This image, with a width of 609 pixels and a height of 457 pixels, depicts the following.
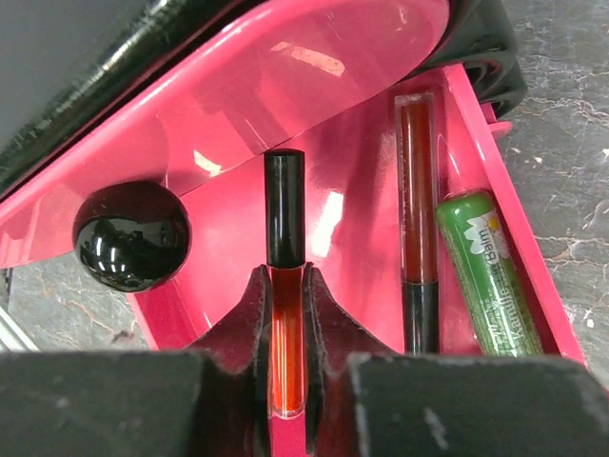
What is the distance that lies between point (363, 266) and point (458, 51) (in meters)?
0.090

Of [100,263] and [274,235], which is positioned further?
[274,235]

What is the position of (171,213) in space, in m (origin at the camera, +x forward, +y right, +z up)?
(0.107, -0.035, 0.004)

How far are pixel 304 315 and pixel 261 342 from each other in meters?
0.037

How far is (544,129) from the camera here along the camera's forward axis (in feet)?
0.626

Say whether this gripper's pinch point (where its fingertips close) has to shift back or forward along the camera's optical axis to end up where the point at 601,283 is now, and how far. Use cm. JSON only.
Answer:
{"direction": "forward", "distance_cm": 3.6}

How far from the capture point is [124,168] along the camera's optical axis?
9.5 centimetres

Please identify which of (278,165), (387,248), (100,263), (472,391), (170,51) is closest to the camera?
(472,391)

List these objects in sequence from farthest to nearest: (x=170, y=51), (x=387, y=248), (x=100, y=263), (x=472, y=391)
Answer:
(x=387, y=248) → (x=100, y=263) → (x=170, y=51) → (x=472, y=391)

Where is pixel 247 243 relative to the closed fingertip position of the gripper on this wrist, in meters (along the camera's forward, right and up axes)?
(0.044, -0.022, 0.010)

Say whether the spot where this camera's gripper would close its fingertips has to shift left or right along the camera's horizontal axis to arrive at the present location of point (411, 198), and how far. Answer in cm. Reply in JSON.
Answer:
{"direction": "right", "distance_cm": 4.3}

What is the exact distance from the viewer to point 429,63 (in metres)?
0.100

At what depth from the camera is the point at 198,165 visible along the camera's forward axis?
10.8cm

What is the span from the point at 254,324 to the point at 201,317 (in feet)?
0.428

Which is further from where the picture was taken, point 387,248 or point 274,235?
point 387,248

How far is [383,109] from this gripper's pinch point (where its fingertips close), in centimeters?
6.9

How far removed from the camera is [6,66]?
0.076 m

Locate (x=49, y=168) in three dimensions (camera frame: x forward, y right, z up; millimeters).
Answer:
(86, -54, 13)

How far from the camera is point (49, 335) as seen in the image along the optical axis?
0.434 meters

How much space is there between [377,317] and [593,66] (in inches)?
5.65

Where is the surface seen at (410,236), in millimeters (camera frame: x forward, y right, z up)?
(149, 38, -3)

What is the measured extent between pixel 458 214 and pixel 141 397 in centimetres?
11.9

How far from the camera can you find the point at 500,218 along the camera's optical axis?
13.0 cm

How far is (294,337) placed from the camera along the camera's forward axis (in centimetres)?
13.4

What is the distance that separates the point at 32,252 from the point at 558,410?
0.538ft

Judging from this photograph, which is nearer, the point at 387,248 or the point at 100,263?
the point at 100,263

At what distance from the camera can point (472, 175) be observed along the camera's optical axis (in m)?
0.136
